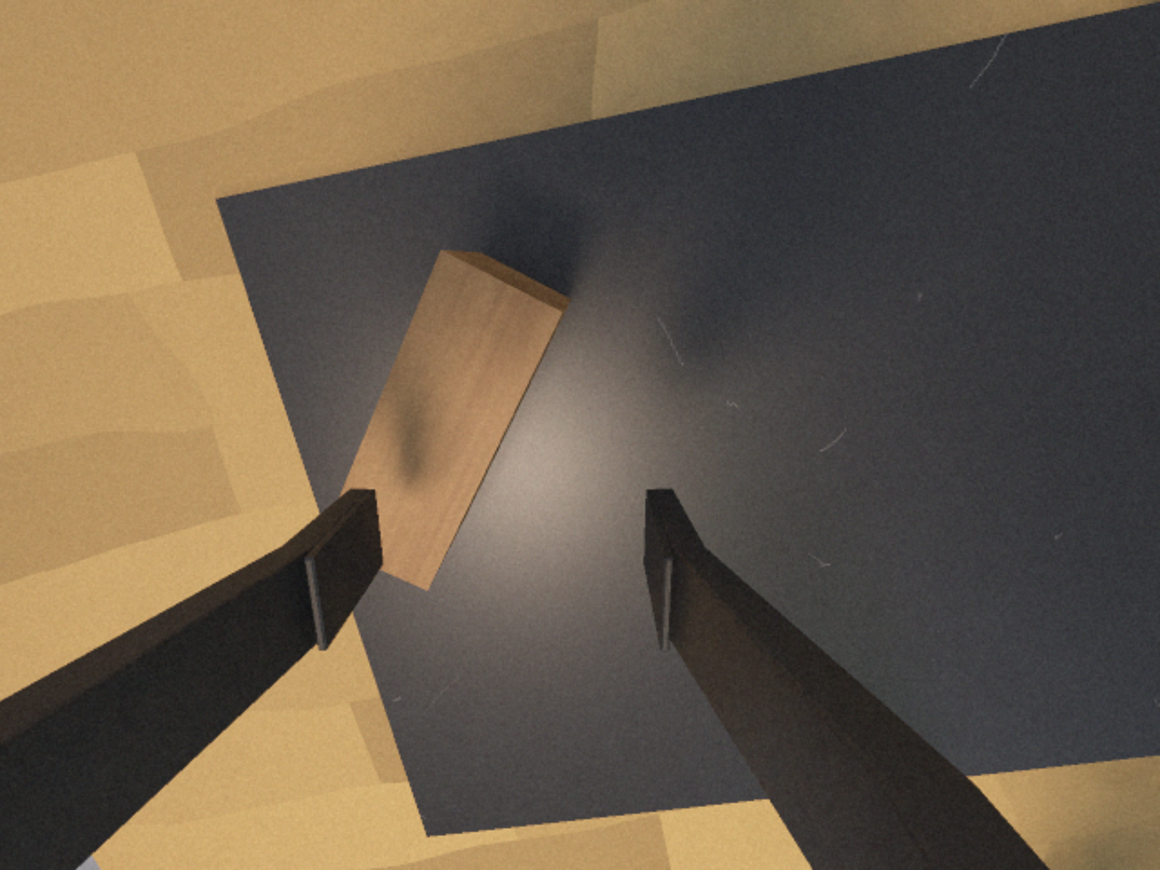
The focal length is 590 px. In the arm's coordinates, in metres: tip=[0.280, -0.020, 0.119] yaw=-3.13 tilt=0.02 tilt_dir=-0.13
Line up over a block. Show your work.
Block: pixel (450, 405)
Spot straight below the gripper: (541, 435)
Gap right in the picture ≈ -0.021 m
Gap up in the picture ≈ 0.025 m
Picture right, in the arm's axes = (cos(yaw), sin(yaw)) = (cos(-3.13), sin(-3.13)) = (-1.000, -0.012)
Picture up, in the arm's axes = (-sin(yaw), cos(yaw)) = (0.012, -1.000)
Move = gap right · picture right + gap up · picture up = -0.021 · (-1.000, -0.012) + 0.025 · (0.012, -1.000) = (0.021, -0.025) m
Goal = tip + move = (0.280, -0.020) + (0.021, -0.025) = (0.301, -0.045) m
Distance to move = √(0.021² + (-0.025)²) = 0.033 m
Lined up to begin with (within 0.02 m)? 0.033 ≥ 0.02, so no
